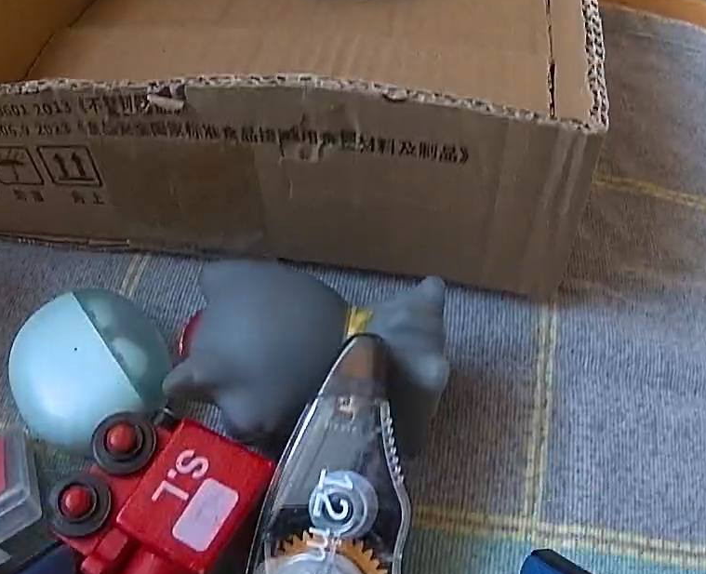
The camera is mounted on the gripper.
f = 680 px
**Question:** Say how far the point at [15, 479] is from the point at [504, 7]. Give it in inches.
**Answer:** Straight line: 12.3 inches.

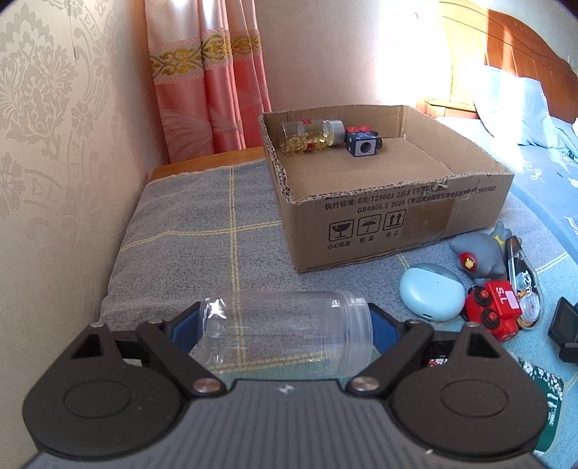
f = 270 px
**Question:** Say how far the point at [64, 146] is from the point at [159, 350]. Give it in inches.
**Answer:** Straight line: 10.0 inches.

